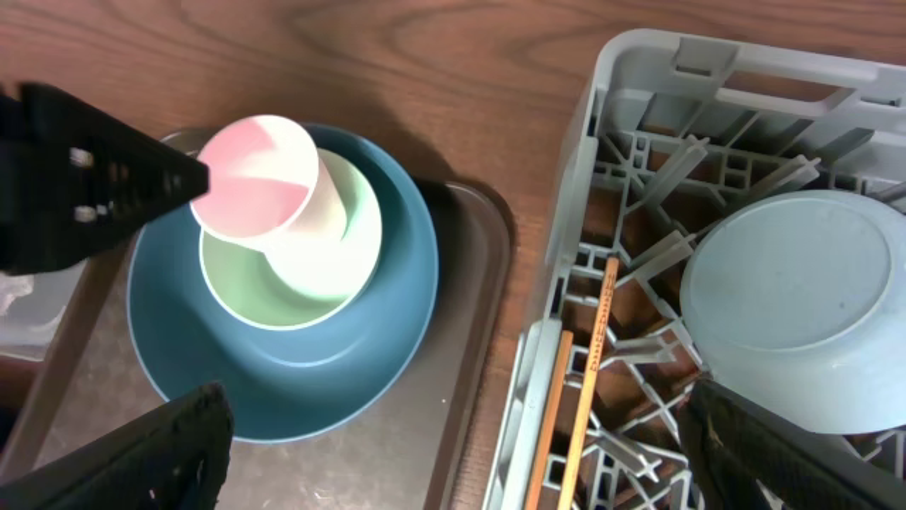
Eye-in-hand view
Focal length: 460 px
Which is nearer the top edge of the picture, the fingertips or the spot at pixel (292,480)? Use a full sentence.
The fingertips are nearer the top of the picture than the spot at pixel (292,480).
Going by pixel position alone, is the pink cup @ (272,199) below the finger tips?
Nope.
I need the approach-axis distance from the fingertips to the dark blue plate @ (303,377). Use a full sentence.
Along the tool axis, the dark blue plate @ (303,377) sits beyond the tool tip by 177 millimeters.
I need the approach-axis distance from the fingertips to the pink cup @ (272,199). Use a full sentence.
Along the tool axis, the pink cup @ (272,199) sits beyond the tool tip by 191 millimeters.
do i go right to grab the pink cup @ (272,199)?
nope
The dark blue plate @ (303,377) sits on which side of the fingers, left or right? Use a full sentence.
With respect to the fingers, the dark blue plate @ (303,377) is located on the left.
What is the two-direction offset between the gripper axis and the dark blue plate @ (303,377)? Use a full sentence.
The sideways and vertical offset from the gripper's axis to the dark blue plate @ (303,377) is 100 millimeters left and 136 millimeters down.
